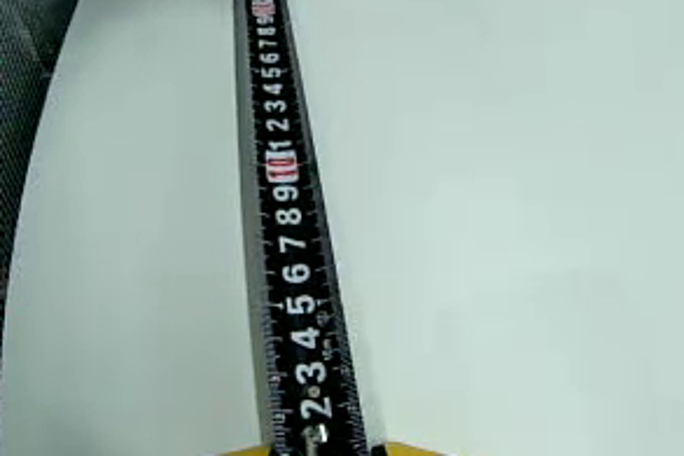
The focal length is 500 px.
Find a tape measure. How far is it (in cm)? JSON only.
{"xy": [318, 438], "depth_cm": 11.5}
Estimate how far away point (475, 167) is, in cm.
17.3
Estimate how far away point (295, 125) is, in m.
0.180
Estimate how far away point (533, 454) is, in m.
0.122
